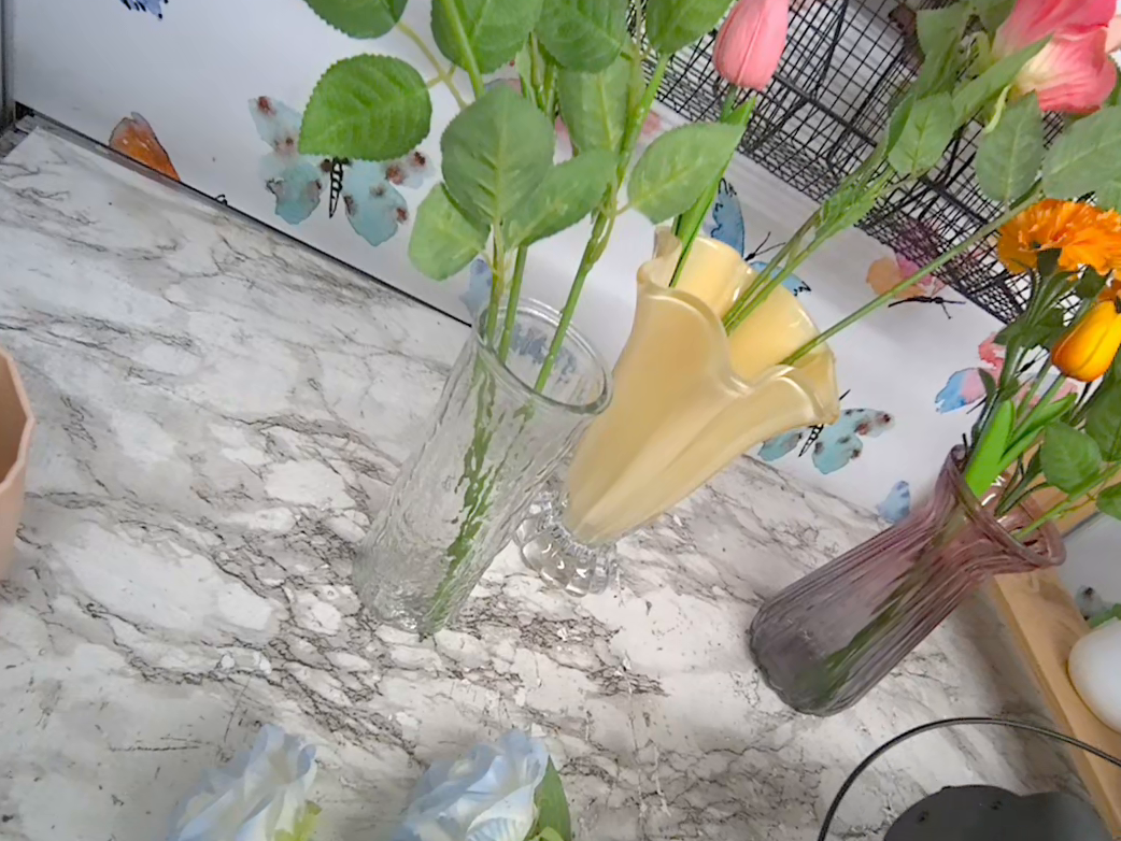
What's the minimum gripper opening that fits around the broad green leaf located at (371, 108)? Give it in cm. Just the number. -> 4.4
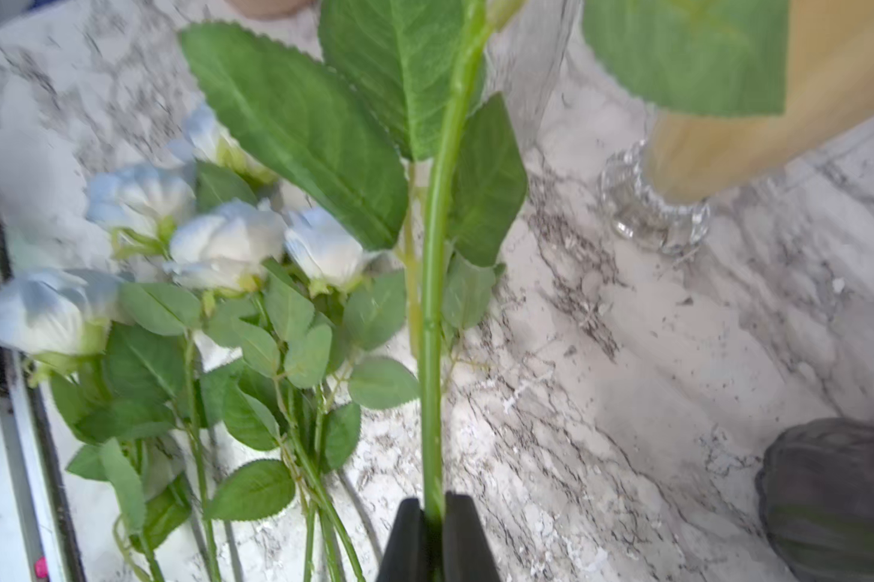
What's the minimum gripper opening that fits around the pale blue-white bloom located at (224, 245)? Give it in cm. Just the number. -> 6.8
